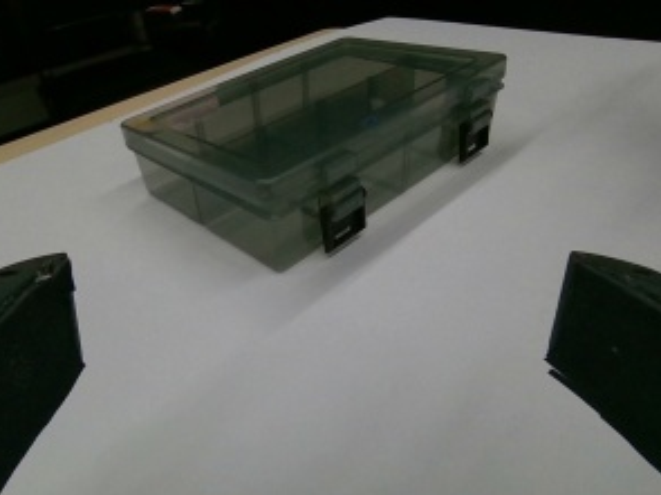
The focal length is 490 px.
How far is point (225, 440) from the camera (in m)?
0.17
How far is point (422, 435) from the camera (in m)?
0.16
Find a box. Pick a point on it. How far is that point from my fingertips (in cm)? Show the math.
Where the fingertips would meet: at (322, 277), depth ≈ 11.2 cm
Box: at (261, 139), depth ≈ 27.2 cm
Forward = object depth - fingertip depth = 27.2 - 11.2 = 16.0 cm
Right of the fingertips ≈ -2.0 cm
Down from the fingertips ≈ -7.4 cm
Distance = √(forward² + right² + down²) = √(16.0² + (-2.0)² + (-7.4)²) = 17.7 cm
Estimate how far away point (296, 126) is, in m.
0.29
